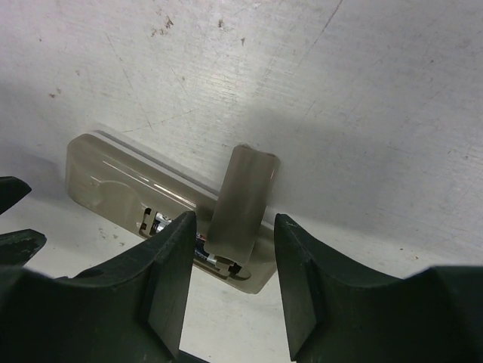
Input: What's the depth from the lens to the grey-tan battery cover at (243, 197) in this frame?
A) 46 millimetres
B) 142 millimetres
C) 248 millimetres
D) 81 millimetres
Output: B)
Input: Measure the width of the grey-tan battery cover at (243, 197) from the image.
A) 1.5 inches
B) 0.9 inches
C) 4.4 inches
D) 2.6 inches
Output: B)
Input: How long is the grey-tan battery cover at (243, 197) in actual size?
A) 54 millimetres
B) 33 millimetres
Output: A)
